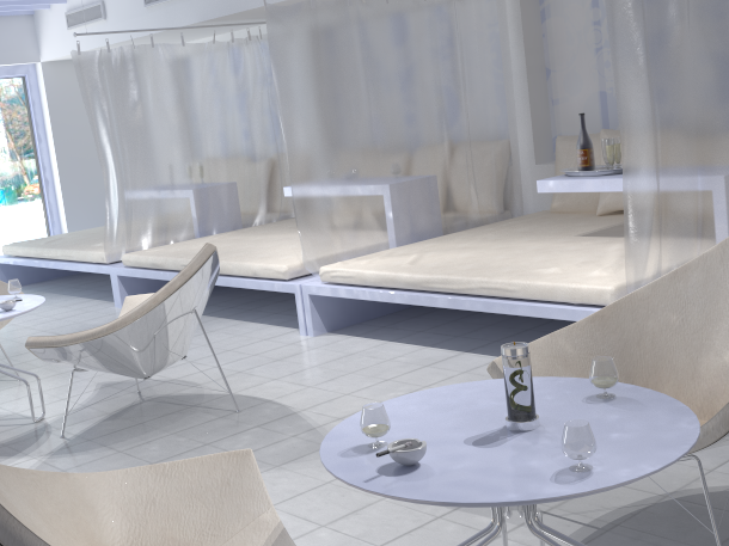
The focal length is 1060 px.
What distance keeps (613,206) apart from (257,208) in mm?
3120

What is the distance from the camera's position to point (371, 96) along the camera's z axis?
6233 millimetres

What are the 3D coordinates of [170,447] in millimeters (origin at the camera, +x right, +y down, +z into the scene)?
(-785, 704, 4270)

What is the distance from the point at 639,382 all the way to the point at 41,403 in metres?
2.86

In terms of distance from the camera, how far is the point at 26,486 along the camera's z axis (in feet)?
7.36

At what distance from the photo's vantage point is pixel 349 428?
2508 mm

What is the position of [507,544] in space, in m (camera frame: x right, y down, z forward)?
(0.37, 0.70, 2.79)

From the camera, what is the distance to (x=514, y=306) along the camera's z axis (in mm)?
4795

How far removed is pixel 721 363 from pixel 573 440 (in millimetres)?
1287

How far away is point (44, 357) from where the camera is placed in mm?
4490

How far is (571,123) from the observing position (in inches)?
279

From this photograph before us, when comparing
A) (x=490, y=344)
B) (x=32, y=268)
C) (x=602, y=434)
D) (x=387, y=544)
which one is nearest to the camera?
(x=602, y=434)

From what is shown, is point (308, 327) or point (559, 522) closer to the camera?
point (559, 522)

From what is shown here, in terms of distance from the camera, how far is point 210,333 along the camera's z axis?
6367 millimetres

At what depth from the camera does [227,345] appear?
5.99 meters

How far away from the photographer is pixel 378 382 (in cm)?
486

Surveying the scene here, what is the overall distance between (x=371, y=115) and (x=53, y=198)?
518cm

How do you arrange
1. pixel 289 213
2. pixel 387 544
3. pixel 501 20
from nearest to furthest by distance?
pixel 387 544, pixel 501 20, pixel 289 213

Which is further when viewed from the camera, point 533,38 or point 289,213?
point 289,213

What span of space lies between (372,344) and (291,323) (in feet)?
3.04

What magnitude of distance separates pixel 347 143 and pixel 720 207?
224 centimetres

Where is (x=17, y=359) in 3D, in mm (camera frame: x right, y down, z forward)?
(-2084, 517, 6300)
